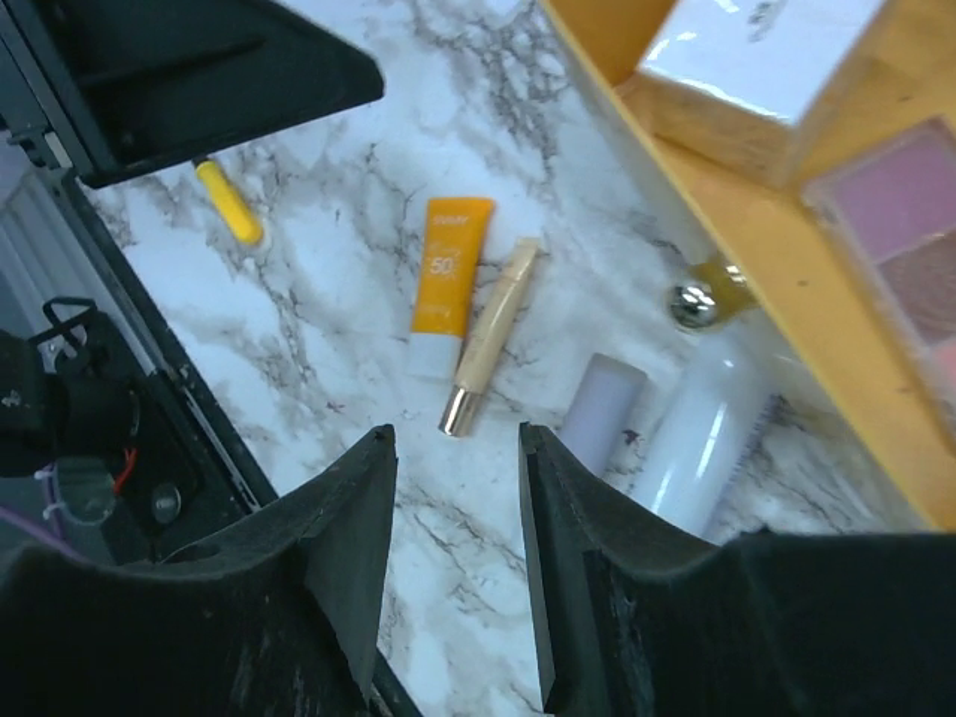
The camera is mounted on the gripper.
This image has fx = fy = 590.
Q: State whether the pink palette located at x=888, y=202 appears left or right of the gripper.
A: Right.
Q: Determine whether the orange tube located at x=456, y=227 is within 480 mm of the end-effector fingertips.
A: Yes.
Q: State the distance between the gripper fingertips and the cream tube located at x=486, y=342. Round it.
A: Approximately 20 cm.
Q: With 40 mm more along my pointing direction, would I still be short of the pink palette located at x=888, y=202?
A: Yes.
